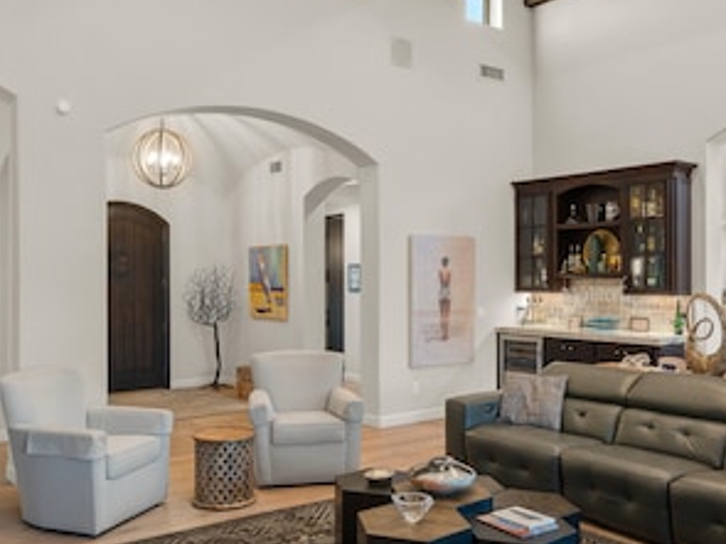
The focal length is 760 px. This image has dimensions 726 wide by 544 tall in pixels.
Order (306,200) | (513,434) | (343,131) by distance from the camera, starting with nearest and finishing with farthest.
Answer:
(513,434) < (343,131) < (306,200)

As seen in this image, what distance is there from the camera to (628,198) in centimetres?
752

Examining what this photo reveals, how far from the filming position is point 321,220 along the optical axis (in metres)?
9.47

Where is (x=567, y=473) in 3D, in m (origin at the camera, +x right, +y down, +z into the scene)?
(1.20, 1.17, 4.45)

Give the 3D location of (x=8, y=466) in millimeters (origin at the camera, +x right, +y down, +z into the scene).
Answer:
(-2556, 1400, 5556)

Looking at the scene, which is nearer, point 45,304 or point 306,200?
point 45,304

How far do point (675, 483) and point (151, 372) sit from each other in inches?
282

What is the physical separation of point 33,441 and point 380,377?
361 cm

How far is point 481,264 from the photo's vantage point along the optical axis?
8.11 meters

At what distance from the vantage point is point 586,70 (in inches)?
317

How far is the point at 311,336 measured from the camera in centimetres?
931

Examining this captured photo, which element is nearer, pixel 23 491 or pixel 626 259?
pixel 23 491

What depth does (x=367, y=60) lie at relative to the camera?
23.5 feet

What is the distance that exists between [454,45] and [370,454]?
4.25 m

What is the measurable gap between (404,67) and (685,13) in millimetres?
2727

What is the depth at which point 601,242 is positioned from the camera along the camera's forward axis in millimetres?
7954

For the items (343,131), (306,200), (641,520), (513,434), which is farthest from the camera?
(306,200)

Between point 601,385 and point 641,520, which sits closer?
point 641,520

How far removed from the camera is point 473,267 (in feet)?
26.3

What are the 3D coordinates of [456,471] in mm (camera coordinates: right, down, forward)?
(457, 966, 3710)

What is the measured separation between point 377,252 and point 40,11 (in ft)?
11.5

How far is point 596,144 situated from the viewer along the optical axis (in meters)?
7.98

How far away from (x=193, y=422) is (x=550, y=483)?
4090mm
